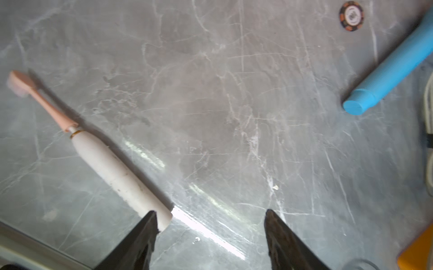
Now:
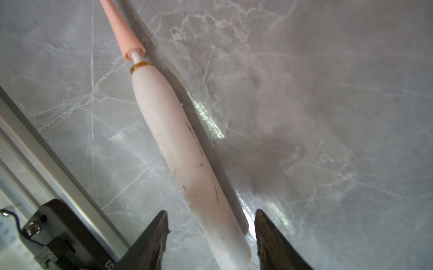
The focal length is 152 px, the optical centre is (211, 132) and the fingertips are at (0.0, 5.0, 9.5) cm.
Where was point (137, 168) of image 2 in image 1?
[85, 199]
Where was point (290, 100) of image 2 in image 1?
[166, 127]
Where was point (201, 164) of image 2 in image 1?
[126, 174]
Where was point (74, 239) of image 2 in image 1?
out of view
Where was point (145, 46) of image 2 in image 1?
[77, 121]
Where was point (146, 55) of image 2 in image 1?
[79, 126]
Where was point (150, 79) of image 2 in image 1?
[84, 138]
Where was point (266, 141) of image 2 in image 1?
[162, 150]
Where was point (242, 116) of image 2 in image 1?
[145, 142]
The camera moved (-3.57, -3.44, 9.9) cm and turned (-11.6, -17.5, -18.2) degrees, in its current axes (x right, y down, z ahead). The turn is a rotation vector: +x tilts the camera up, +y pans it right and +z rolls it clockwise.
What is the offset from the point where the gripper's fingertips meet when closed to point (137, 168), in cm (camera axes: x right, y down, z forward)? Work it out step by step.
Match in image 1: (85, 199)
Lens distortion: small
With the camera's turn undone = (85, 199) rotated by (11.6, 17.5, 18.2) degrees = (145, 130)
Parallax in y = 130 - 168 = -38 px
Pixels from centre = 130 - 132 = -2 px
Depth = (focal length * move down - pixels from centre * move ahead) / parallax = (152 * (-3.44) - (-2) * 9.9) / (-38) = (-522.88 - (-19.8)) / (-38) = -503.08 / (-38) = 13.2 cm
Right of the camera = (x - centre x) * depth / focal length = (137 - 211) * 13.2 / 152 = -6.4 cm
Down from the camera = (y - centre y) * depth / focal length = (168 - 132) * 13.2 / 152 = 3.1 cm
From the fingertips = (right, down, depth) - fingertips = (-6.4, 3.1, 13.2) - (0.0, 5.0, 9.5) = (-6.4, -1.9, 3.7) cm
Is that point where the fingertips would close? no
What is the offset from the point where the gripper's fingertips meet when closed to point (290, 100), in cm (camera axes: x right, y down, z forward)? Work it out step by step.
Match in image 1: (166, 127)
Lens distortion: small
With the camera's turn undone = (166, 127) rotated by (11.6, 17.5, 18.2) degrees = (221, 90)
Parallax in x = 221 - 290 = -69 px
Pixels from centre = 221 - 211 = 10 px
Depth = (focal length * move right - pixels from centre * move ahead) / parallax = (152 * (-3.57) - 10 * 9.9) / (-69) = (-542.64 - 99) / (-69) = -641.64 / (-69) = 9.3 cm
Right of the camera = (x - centre x) * depth / focal length = (290 - 211) * 9.3 / 152 = 4.8 cm
Down from the camera = (y - centre y) * depth / focal length = (100 - 132) * 9.3 / 152 = -2.0 cm
From the fingertips = (right, down, depth) - fingertips = (4.8, -2.0, 9.3) - (0.0, 5.0, 9.5) = (4.8, -7.0, -0.2) cm
Is that point where the fingertips would close? no
